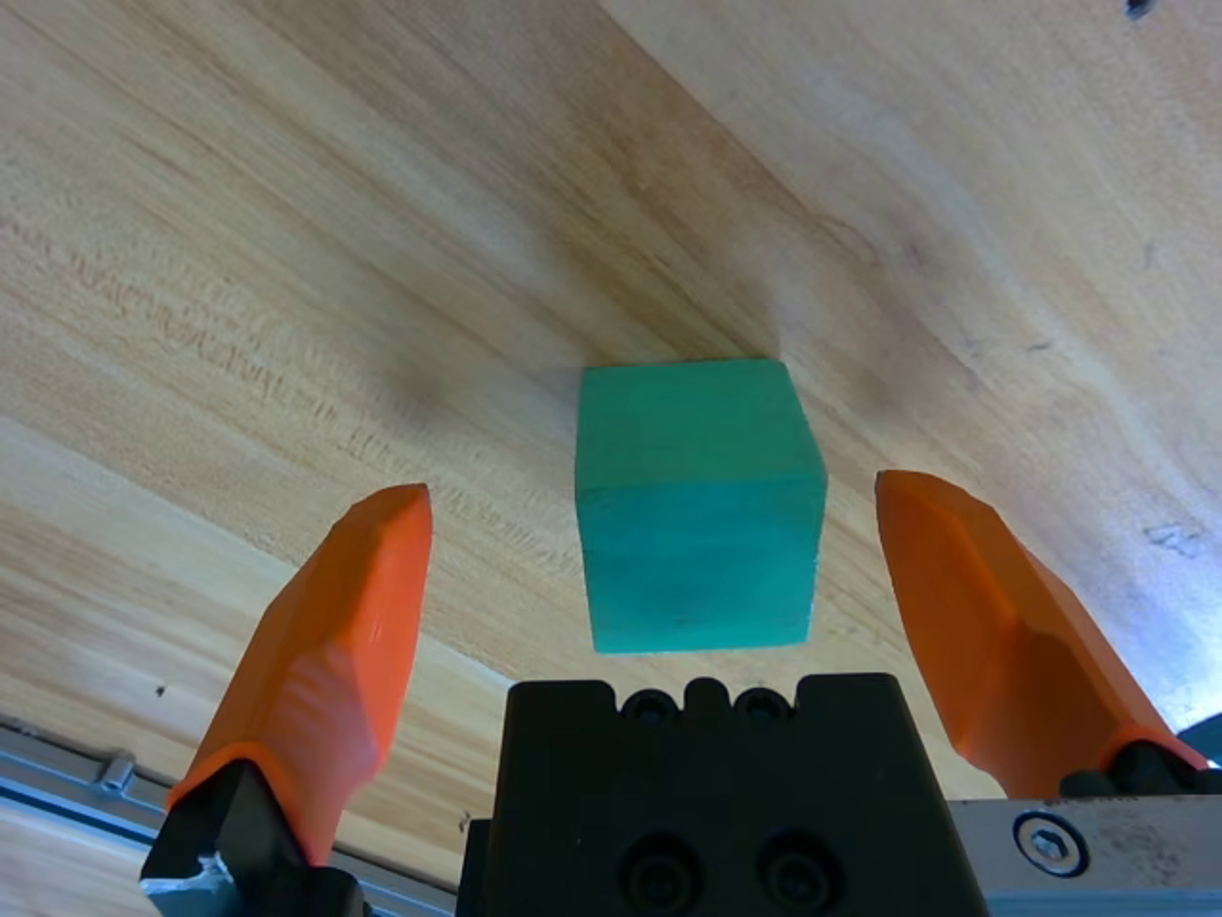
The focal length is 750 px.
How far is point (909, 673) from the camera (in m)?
0.207
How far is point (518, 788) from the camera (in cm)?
6.8
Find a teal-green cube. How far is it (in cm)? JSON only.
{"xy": [701, 476], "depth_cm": 12.0}
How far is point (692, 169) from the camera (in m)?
0.129
